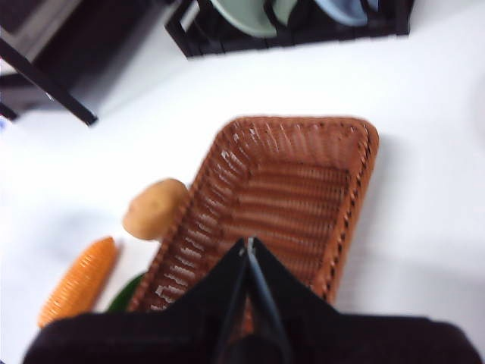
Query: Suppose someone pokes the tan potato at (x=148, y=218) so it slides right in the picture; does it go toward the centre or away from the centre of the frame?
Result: toward the centre
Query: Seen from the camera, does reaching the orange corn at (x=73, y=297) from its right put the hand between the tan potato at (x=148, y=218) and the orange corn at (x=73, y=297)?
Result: yes
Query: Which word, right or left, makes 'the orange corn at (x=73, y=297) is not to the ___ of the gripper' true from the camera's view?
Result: right
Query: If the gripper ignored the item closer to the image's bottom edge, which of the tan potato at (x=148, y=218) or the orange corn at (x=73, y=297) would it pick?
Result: the tan potato
